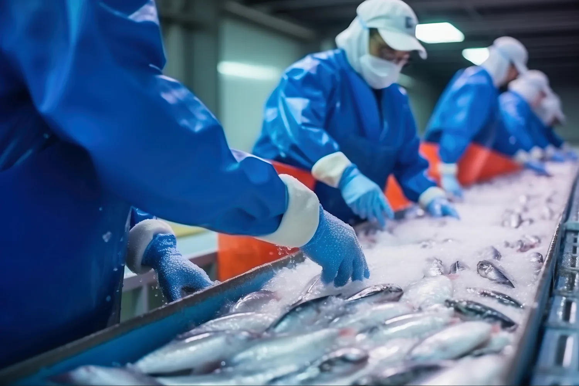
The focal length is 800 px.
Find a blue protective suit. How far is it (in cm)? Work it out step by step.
Pixel: (341, 126)
Edges: (274, 91), (434, 183)
Apparent span = sqrt((434 - 274)^2 + (183 - 91)^2) = 185 px
Real span: about 52.8 cm
Distance from the camera = focal length * real span / apparent span = 800 * 52.8 / 185 = 228.3 cm
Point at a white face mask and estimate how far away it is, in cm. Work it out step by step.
Pixel: (378, 71)
Edges: (359, 64), (397, 78)
Apparent span = sqrt((397 - 359)^2 + (78 - 64)^2) = 40 px
Real span: about 11.7 cm
Distance from the camera = focal length * real span / apparent span = 800 * 11.7 / 40 = 234.0 cm
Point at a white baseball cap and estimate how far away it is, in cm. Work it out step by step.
Pixel: (513, 52)
Edges: (498, 38), (527, 70)
Apparent span = sqrt((527 - 498)^2 + (70 - 38)^2) = 43 px
Real span: about 20.3 cm
Distance from the camera = focal length * real span / apparent span = 800 * 20.3 / 43 = 377.7 cm
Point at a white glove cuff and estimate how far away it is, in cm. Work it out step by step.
Pixel: (296, 215)
Edges: (289, 246), (304, 185)
Apparent span = sqrt((304 - 289)^2 + (246 - 185)^2) = 63 px
Real span: about 11.9 cm
Distance from the camera = focal length * real span / apparent span = 800 * 11.9 / 63 = 151.1 cm
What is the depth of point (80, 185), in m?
1.414
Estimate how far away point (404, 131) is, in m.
2.457
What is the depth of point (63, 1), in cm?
129.5
